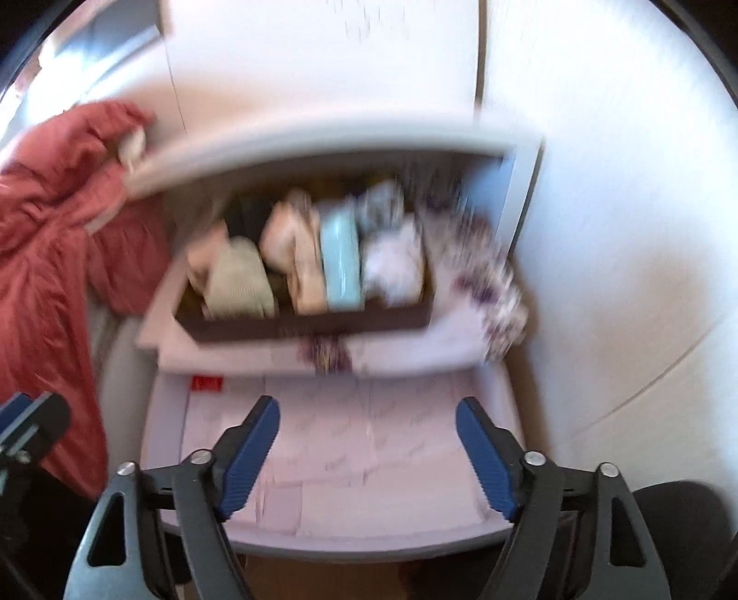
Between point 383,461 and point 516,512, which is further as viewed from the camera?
point 383,461

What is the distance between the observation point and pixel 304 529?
277 mm

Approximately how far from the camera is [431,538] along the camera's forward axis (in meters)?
0.26

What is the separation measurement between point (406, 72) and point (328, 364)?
0.40 meters

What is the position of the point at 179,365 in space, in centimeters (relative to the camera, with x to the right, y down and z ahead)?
(-23.8, 6.5, 30.8)

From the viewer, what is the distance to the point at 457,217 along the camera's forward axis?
1.339 ft

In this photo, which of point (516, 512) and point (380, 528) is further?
point (380, 528)

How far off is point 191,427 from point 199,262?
0.839 ft

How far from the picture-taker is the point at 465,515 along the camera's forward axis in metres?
0.28

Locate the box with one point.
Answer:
[305,326]

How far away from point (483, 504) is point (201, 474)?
1.187ft

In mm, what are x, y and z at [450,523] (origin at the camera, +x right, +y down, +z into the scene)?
(113, 265, 276)

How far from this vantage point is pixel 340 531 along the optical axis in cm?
27.7

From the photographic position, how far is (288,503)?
11.65 inches

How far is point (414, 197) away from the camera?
0.46 metres

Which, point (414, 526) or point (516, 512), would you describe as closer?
point (516, 512)

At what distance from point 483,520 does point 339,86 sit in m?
0.62

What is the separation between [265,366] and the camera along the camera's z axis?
30.1 cm
